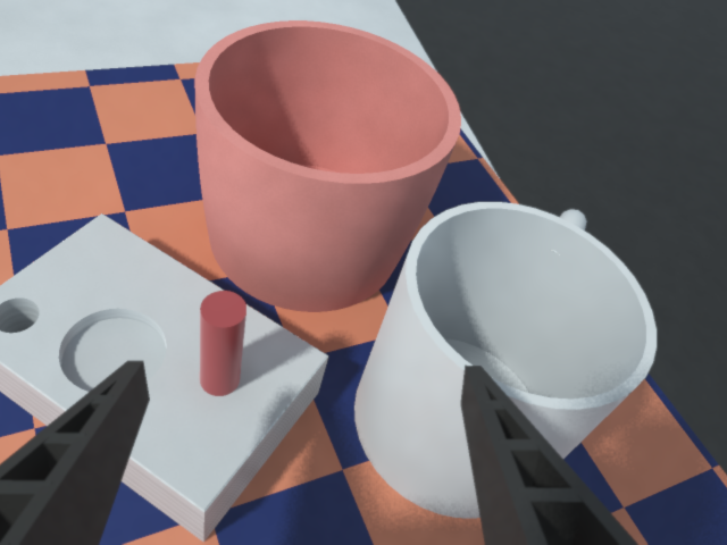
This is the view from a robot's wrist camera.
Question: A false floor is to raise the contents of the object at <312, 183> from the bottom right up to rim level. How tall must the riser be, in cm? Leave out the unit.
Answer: 6.9

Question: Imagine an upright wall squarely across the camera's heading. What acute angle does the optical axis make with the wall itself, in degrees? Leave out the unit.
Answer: 42

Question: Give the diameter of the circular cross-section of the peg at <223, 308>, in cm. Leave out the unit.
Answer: 1.3

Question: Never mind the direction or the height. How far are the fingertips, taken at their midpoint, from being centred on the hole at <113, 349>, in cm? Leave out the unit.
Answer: 7.0

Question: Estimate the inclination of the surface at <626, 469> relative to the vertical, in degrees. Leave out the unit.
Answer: 90

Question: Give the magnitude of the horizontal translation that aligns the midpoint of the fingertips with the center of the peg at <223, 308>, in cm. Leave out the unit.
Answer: 4.1

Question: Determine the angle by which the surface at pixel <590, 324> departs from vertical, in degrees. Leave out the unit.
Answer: 0

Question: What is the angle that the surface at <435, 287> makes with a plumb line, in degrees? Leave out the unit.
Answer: 0

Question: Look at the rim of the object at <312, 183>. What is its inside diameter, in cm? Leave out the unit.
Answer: 8.8

